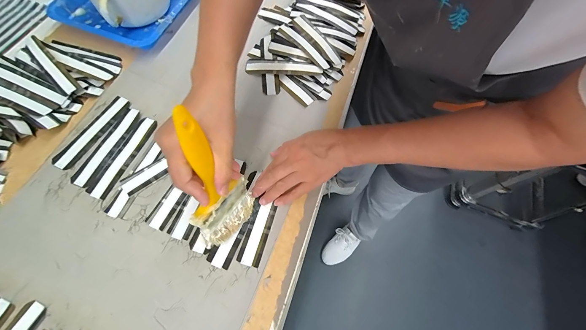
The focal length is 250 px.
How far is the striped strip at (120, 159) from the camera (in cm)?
39.0
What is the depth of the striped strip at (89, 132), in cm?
39.9
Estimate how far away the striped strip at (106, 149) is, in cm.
39.6
